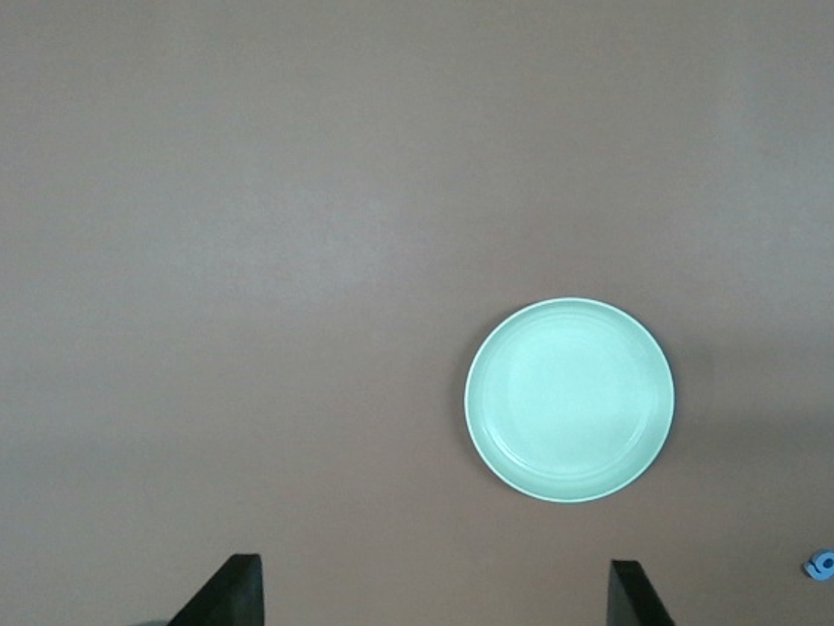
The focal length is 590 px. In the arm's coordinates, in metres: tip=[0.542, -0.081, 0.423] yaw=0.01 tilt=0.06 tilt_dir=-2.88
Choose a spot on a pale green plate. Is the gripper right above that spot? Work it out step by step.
Pale green plate: pixel (570, 397)
Spot straight below the gripper: (486, 387)
Gap right in the picture ≈ 0.083 m
Gap up in the picture ≈ -0.014 m
Picture right, in the arm's axes = (cos(yaw), sin(yaw)) = (cos(0.01), sin(0.01)) = (1.000, 0.010)
Picture up, in the arm's axes = (-sin(yaw), cos(yaw)) = (-0.010, 1.000)
Move = gap right · picture right + gap up · picture up = 0.083 · (1.000, 0.010) + (-0.014) · (-0.010, 1.000) = (0.083, -0.013) m
Goal = tip + move = (0.542, -0.081) + (0.083, -0.013) = (0.625, -0.094) m
Distance to move = √(0.083² + (-0.013)²) = 0.084 m
Lined up (within 0.02 m)? 0.084 ≥ 0.02, so no
